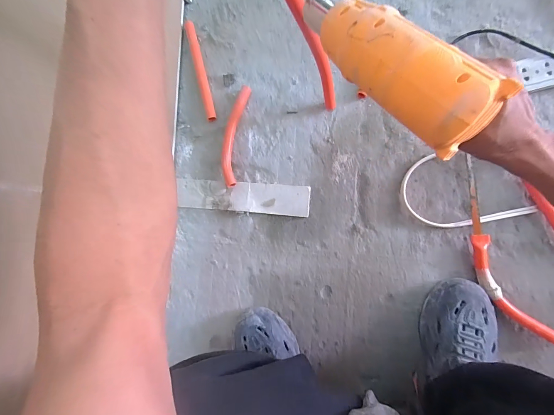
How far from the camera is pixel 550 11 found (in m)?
0.522

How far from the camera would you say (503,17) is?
0.531m

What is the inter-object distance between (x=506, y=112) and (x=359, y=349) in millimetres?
465

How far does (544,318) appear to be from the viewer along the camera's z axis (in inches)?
19.53

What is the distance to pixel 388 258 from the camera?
20.99 inches

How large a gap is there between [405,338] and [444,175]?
1.065ft

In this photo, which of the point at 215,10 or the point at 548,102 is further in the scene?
the point at 215,10

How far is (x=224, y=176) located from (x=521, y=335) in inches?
25.35

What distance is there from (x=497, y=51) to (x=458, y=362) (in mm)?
580

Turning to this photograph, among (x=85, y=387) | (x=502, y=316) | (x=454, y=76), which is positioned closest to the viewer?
(x=85, y=387)

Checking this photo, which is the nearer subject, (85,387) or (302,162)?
(85,387)

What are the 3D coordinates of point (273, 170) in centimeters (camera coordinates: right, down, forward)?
(-0.7, -7.8, 57.3)

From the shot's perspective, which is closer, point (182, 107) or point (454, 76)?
point (454, 76)

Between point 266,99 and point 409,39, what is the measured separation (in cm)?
39.2

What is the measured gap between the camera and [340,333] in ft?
1.772

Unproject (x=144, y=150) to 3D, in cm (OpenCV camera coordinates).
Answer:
(-8.6, -3.7, 17.7)

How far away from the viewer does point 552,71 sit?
494 millimetres

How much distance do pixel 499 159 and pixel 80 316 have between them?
1.197ft

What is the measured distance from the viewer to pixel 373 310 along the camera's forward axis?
534 millimetres

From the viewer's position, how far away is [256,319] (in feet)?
1.719

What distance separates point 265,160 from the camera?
1.891ft

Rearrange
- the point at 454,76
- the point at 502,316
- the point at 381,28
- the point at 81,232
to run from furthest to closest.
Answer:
the point at 502,316 > the point at 381,28 > the point at 454,76 > the point at 81,232

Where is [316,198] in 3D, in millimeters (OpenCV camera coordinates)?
(81, -18, 556)
